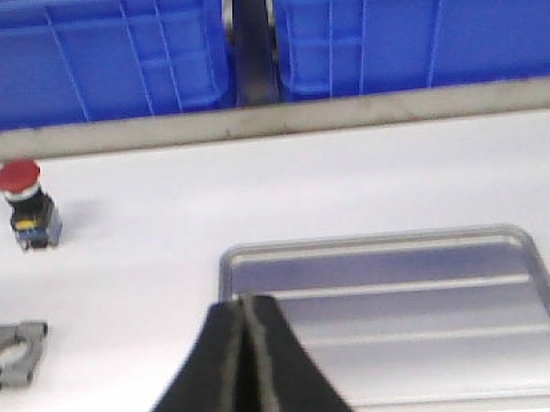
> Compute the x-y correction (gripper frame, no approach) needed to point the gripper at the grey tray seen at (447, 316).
14.3cm right / 18.4cm down
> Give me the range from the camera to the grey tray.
45.5cm
